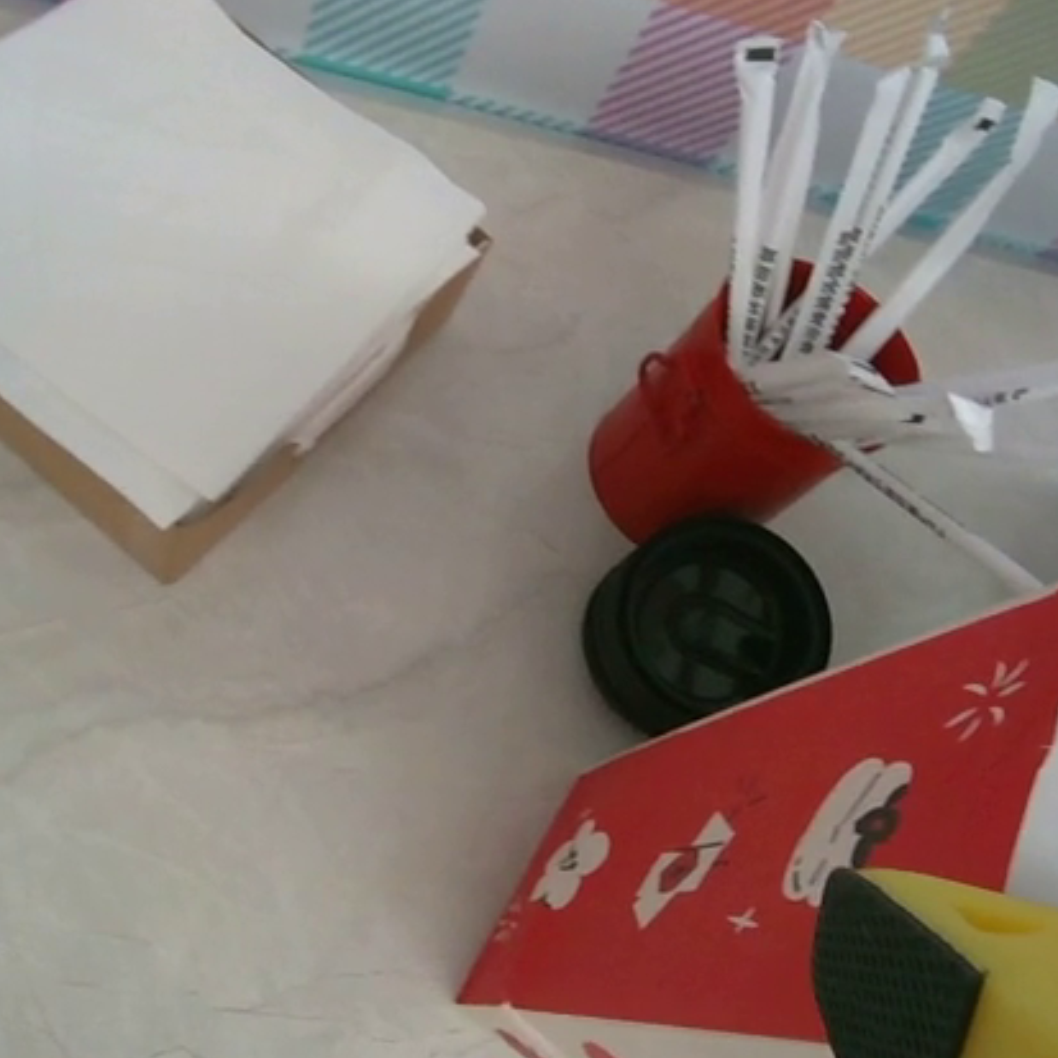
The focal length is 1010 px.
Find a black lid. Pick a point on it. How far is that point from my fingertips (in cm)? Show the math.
Where the fingertips would meet: at (398, 927), depth ≈ 9.3 cm
Black lid: at (708, 618), depth ≈ 42.5 cm
Forward = object depth − fingertip depth = 42.5 − 9.3 = 33.2 cm
Right of the fingertips ≈ 13.4 cm
Down from the fingertips ≈ -0.5 cm
Straight-line distance = √(forward² + right² + down²) = √(33.2² + 13.4² + (-0.5)²) = 35.8 cm
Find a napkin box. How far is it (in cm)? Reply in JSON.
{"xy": [175, 549], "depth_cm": 37.7}
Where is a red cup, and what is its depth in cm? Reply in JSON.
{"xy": [687, 447], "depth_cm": 41.9}
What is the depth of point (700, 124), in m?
0.601
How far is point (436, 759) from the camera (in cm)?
41.3
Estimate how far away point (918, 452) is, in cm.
56.2
